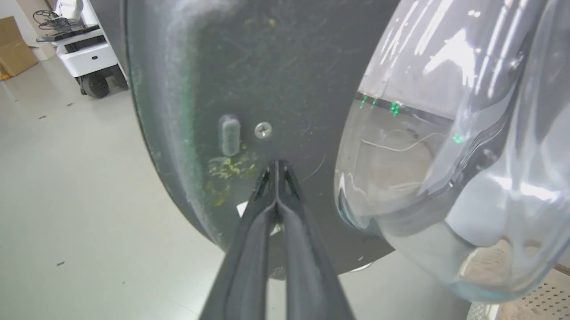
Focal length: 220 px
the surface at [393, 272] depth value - 52.2 centimeters
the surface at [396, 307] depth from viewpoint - 46.7 centimeters
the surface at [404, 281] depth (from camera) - 50.4 centimeters
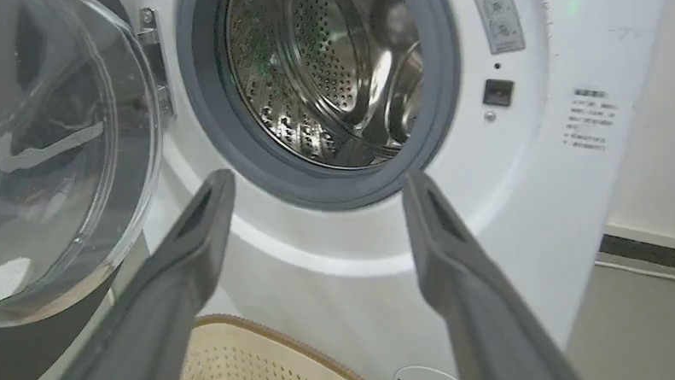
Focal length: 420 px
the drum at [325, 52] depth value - 80.2 centimeters
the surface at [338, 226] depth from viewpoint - 51.2 centimeters
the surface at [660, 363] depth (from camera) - 70.3 centimeters
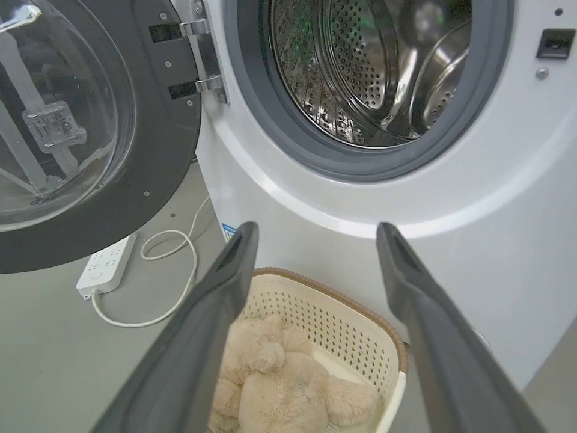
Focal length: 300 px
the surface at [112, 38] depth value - 36.8 centimeters
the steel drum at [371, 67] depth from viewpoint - 66.2 centimeters
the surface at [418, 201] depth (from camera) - 35.4 centimeters
